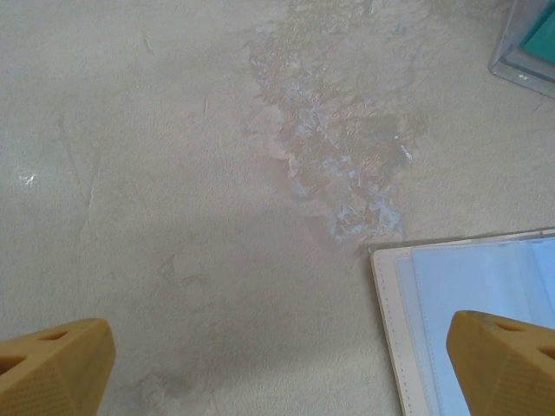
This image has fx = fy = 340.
- lens-to-spot at (80, 211) distance: 185 millimetres
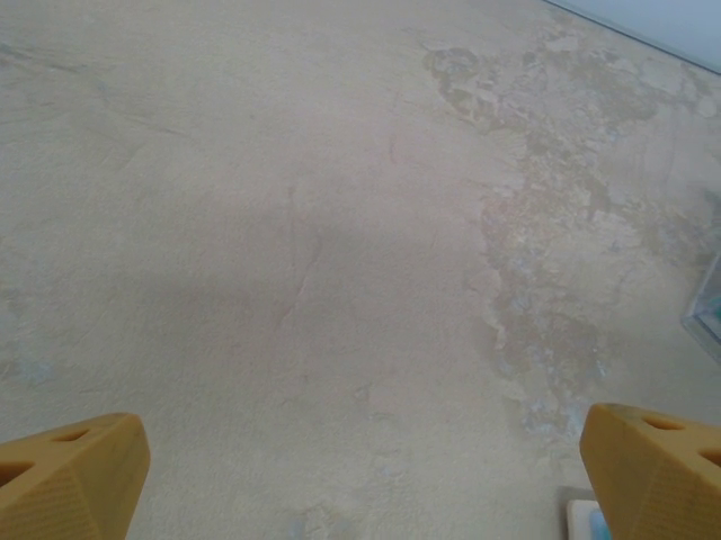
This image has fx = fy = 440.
- lens-to-spot at (305, 200) distance: 243 millimetres
